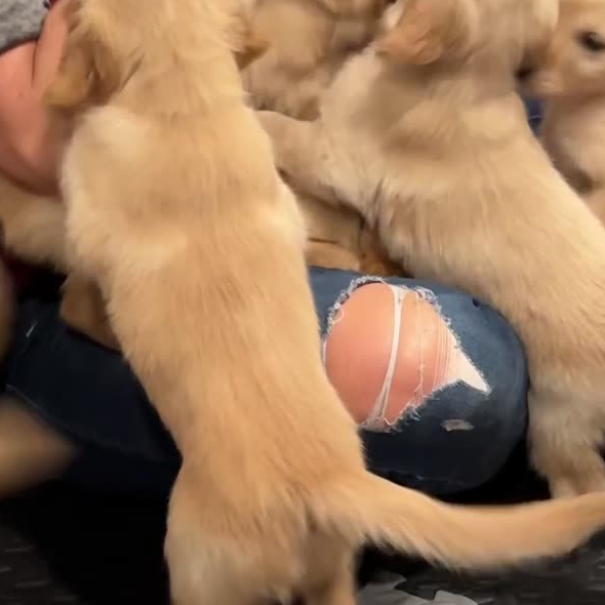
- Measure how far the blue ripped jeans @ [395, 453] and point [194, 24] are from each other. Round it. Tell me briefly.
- Around 0.4 metres.
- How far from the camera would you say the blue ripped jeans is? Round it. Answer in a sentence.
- The camera is 1.7 metres from the blue ripped jeans.
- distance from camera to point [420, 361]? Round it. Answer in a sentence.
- That's 1.7 metres.
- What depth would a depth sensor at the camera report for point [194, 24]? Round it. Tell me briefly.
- Estimated at 1.6 metres.
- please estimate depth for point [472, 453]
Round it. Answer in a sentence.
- The camera is 1.7 metres from point [472, 453].
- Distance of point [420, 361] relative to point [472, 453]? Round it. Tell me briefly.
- 0.1 metres
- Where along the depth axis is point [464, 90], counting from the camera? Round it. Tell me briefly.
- Looks like 1.7 metres.
